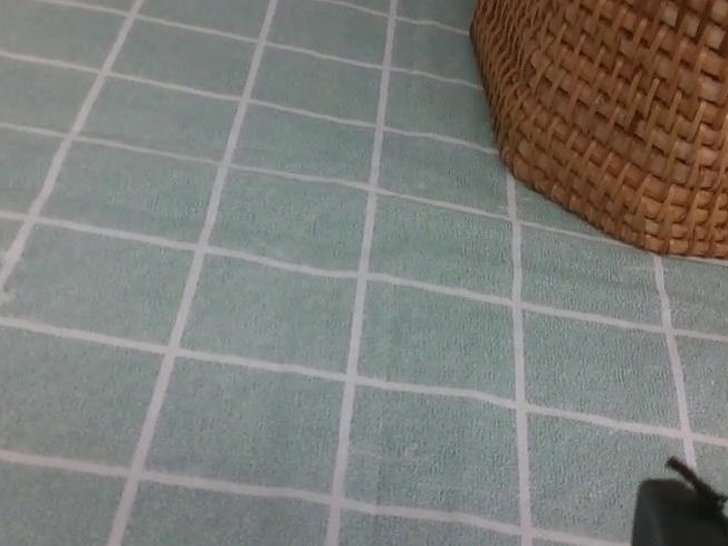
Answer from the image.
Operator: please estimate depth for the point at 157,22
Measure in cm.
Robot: 37.9
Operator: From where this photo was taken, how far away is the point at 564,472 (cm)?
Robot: 26.0
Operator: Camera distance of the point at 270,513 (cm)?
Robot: 23.7
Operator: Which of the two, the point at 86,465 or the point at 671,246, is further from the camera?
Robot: point at 671,246
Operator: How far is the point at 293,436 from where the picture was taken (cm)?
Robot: 25.4
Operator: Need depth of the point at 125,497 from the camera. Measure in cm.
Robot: 23.4
